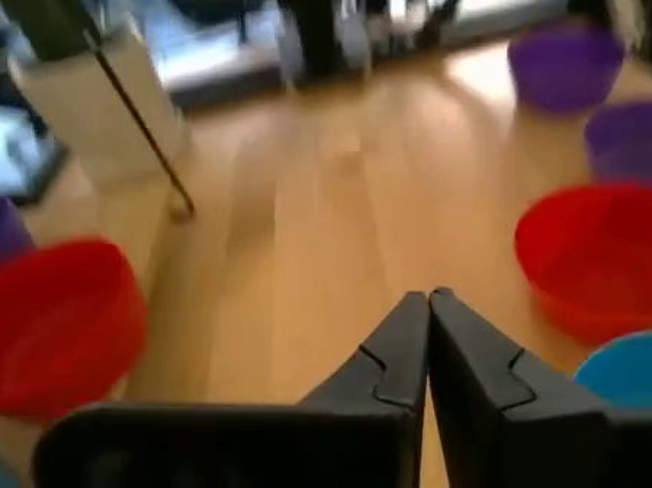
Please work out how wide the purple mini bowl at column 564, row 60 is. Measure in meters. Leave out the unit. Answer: 0.101
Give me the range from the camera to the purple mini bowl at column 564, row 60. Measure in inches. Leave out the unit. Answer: 21.0
